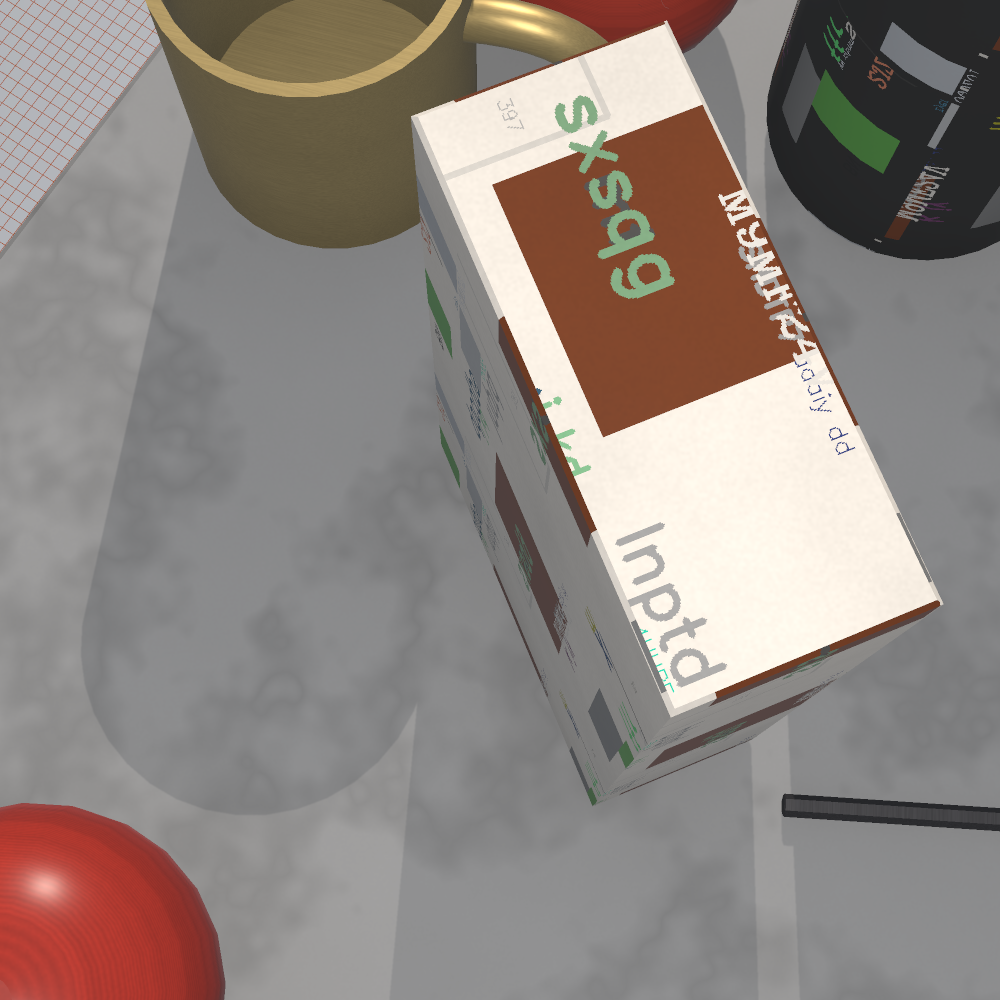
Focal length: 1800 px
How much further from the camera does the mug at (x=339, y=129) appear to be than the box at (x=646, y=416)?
~13.0cm.
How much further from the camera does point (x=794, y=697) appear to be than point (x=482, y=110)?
~5.7cm.
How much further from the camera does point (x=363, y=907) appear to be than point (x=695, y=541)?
~16.1cm.
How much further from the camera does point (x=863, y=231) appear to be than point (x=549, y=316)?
~17.7cm.
